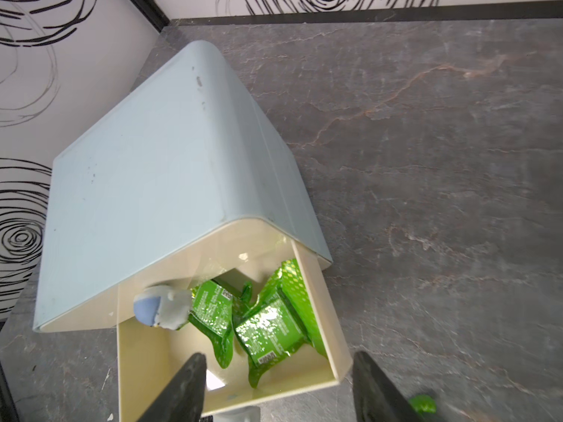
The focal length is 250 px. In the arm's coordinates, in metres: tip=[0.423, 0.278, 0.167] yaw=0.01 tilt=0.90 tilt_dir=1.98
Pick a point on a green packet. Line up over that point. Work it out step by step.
Green packet: at (270, 332)
Spot straight below the gripper: (323, 344)
Error right in the picture ≈ -0.044 m
Error up in the picture ≈ 0.003 m
Picture right, in the arm's axes = (cos(yaw), sin(yaw)) = (cos(0.01), sin(0.01)) = (1.000, 0.010)
Picture up, in the arm's axes = (-sin(yaw), cos(yaw)) = (-0.010, 1.000)
Move = error right × picture right + error up × picture up = -0.044 × (1.000, 0.010) + 0.003 × (-0.010, 1.000) = (-0.044, 0.003) m
New position = tip + move = (0.423, 0.278) + (-0.044, 0.003) = (0.379, 0.281) m
Length of the move = √((-0.044)² + 0.003²) = 0.044 m
Lined up to begin with (within 0.02 m)? 0.044 ≥ 0.02, so no
